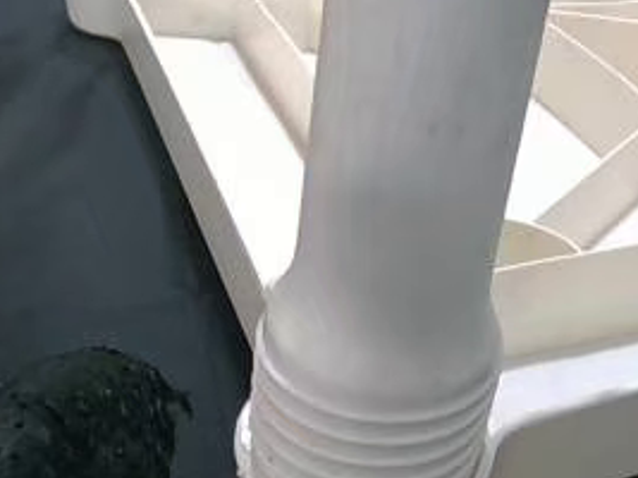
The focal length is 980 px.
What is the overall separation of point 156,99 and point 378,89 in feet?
0.80

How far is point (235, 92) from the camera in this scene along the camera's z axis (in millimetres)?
379

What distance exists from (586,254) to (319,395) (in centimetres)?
9.5

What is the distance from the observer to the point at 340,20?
0.14 meters

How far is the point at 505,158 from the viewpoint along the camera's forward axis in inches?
5.79

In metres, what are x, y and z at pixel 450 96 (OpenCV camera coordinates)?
(0.018, -0.020, 0.136)

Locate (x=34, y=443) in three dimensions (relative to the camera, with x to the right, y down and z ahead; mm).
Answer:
(-22, 16, 75)

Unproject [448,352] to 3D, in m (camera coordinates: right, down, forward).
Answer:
(0.022, 0.019, 0.162)

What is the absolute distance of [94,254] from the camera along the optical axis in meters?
0.32

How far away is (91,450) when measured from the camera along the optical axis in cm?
8.2

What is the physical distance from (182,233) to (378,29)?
0.20m

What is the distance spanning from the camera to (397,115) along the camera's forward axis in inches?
5.44

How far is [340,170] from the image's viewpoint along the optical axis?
147mm

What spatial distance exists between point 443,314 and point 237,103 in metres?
0.23

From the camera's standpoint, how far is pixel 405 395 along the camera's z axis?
16.3 centimetres

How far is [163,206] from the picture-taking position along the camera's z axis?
34.0 cm

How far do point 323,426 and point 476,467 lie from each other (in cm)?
3.9

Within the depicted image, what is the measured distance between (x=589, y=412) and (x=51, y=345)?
0.503ft
